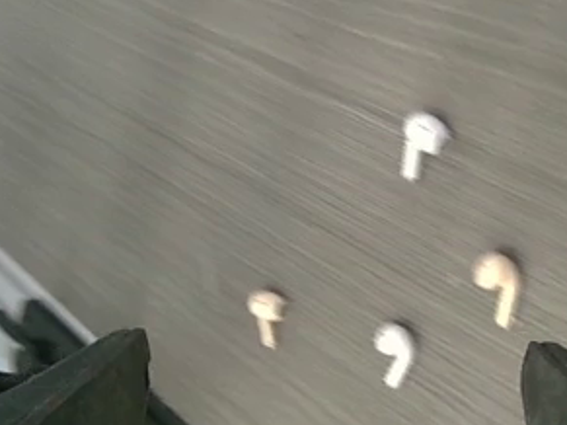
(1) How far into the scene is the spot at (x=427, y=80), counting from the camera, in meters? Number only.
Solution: 0.34
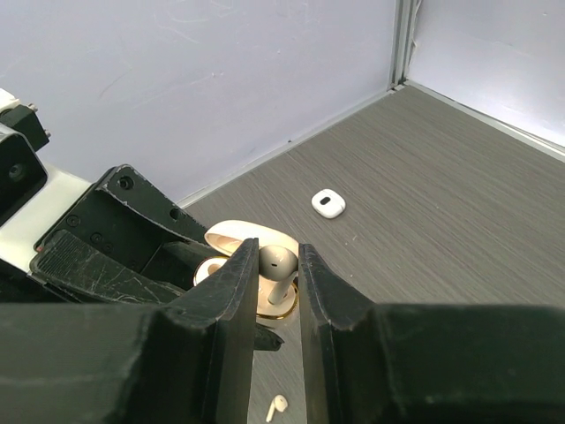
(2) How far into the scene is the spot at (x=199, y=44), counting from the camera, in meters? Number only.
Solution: 0.55
